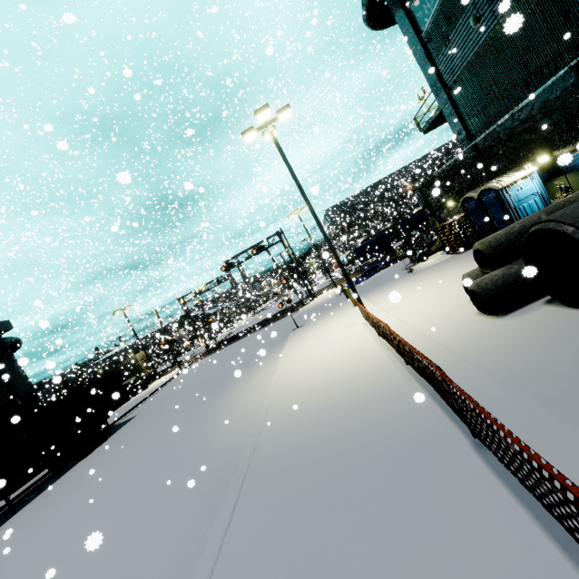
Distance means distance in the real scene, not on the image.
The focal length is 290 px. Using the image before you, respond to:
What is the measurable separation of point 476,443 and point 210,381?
57.5ft

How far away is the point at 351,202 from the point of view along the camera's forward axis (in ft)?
238

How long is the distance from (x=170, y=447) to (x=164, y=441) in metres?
1.29

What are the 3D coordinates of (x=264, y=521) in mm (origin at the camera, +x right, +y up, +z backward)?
(-382, -3562, -4455)

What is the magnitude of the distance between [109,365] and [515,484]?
3373 inches

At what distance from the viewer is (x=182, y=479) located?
7.81 metres

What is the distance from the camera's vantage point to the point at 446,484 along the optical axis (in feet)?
11.6

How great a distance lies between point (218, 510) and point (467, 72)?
1850 centimetres

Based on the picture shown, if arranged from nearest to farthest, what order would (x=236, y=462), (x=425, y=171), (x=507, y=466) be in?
(x=507, y=466) → (x=236, y=462) → (x=425, y=171)

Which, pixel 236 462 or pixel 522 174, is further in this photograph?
pixel 522 174

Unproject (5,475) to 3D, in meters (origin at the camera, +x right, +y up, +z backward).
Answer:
(-12.74, -8.39, -13.04)

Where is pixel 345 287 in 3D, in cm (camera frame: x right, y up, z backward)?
(564, 21, -2933)

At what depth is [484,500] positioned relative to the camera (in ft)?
10.3

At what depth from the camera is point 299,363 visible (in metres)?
11.7

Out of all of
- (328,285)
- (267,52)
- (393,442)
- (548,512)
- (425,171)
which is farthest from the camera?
(425,171)

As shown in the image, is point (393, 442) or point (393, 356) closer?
point (393, 442)

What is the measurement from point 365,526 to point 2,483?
7212 mm

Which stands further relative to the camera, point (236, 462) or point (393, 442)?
point (236, 462)

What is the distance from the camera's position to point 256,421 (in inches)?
324

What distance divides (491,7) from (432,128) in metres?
8.02

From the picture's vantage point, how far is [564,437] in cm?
335

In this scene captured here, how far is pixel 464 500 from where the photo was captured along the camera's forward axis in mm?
3233

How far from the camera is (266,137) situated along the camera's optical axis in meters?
13.8
